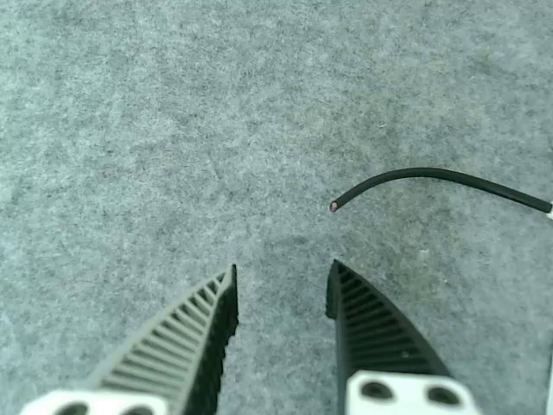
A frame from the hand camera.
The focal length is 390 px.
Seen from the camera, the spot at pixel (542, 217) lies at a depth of 19 cm.
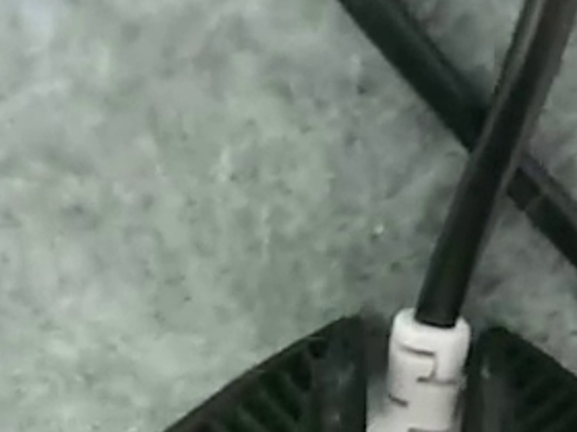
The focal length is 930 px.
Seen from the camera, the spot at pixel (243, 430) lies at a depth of 10 cm.
